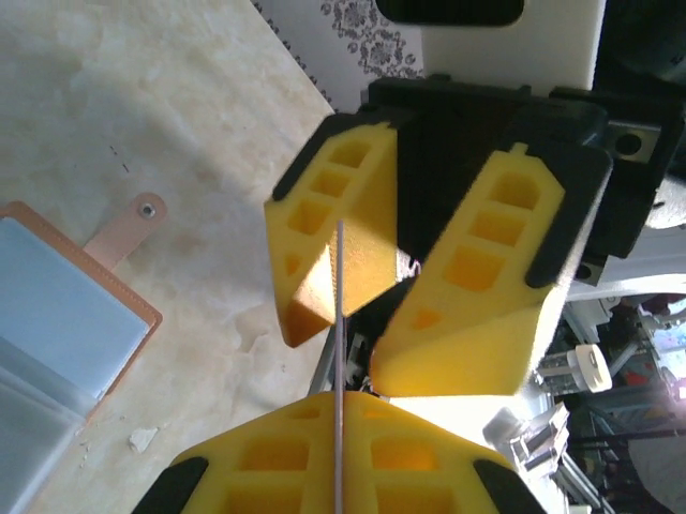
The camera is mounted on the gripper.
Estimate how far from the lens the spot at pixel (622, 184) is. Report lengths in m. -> 0.118 metres.
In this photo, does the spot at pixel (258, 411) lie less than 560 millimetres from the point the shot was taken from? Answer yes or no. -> Yes.
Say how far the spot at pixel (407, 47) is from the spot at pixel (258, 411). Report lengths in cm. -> 50.0 centimetres.
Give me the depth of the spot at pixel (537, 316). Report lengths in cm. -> 8.2 centimetres.
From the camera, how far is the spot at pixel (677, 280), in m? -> 0.339 metres.
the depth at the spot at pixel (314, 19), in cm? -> 57.1 centimetres.
